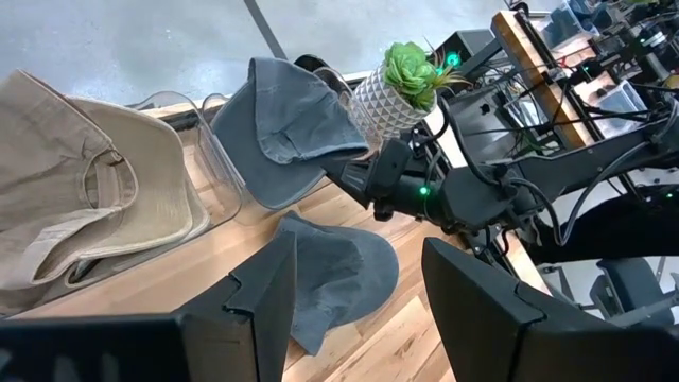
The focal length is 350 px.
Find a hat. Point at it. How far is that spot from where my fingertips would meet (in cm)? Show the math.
Where the fingertips would meet: pixel (373, 254), depth ≈ 11.0 cm
Hat: pixel (283, 127), depth ≈ 52.2 cm
Forward = object depth - fingertip depth = 52.2 - 11.0 = 41.2 cm
Right of the fingertips ≈ -9.8 cm
Down from the fingertips ≈ -12.0 cm
Total distance = sqrt(forward^2 + right^2 + down^2) = sqrt(41.2^2 + (-9.8)^2 + (-12.0)^2) = 44.0 cm
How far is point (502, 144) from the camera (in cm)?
264.8
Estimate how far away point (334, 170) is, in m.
0.460
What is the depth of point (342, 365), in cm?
50.4
